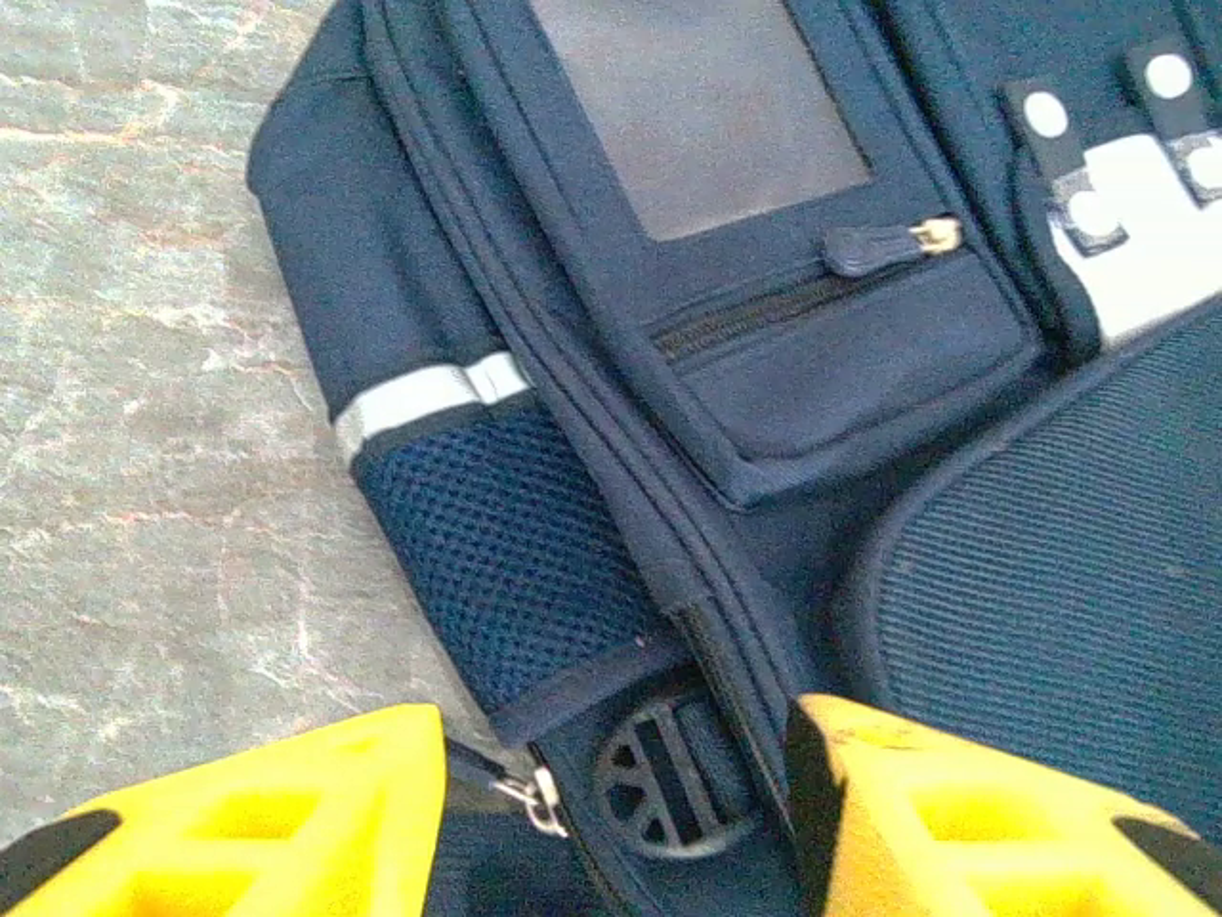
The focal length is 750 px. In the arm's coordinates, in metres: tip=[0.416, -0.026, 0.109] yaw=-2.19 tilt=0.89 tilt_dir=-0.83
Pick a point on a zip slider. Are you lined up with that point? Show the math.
Zip slider: pixel (854, 249)
Going straight down, the gripper lands at: (535, 758)
Gap right in the image ~ 0.072 m
Gap up in the image ~ 0.118 m
Image right, in the arm's axes = (cos(yaw), sin(yaw)) = (cos(-2.19), sin(-2.19)) = (-0.580, -0.814)
Image up, in the arm's axes = (-sin(yaw), cos(yaw)) = (0.814, -0.580)
Move = gap right * image right + gap up * image up = 0.072 * (-0.580, -0.814) + 0.118 * (0.814, -0.580) = (0.054, -0.127) m
Goal = tip + move = (0.416, -0.026) + (0.054, -0.127) = (0.470, -0.153) m
Length of the move = sqrt(0.054**2 + (-0.127)**2) = 0.138 m
Lined up (within 0.02 m)? 0.138 >= 0.02, so no
